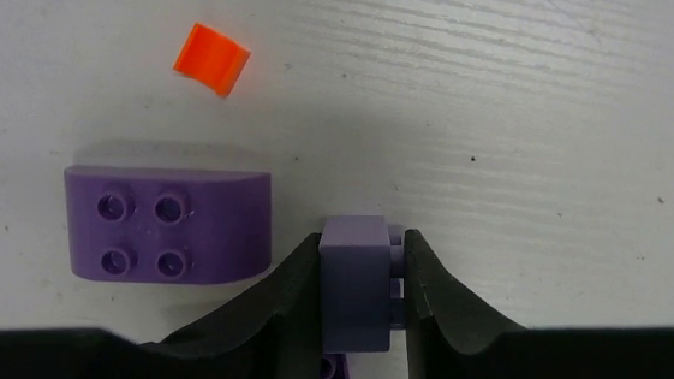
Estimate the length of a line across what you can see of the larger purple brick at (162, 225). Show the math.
Physical size ≈ 5.7 cm
Edges: (69, 222), (271, 230)
Size in pixels = √((271 − 69)² + (230 − 222)²) = 202 px
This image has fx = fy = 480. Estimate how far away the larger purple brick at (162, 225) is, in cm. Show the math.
Depth = focal length × physical size ÷ size in pixels = 480 × 5.7 ÷ 202 = 13.5 cm
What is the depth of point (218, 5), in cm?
14.4
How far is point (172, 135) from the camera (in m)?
0.150
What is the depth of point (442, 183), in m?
0.155
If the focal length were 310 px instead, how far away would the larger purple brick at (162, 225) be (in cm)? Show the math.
Depth = focal length × physical size ÷ size in pixels = 310 × 5.7 ÷ 202 = 8.7 cm
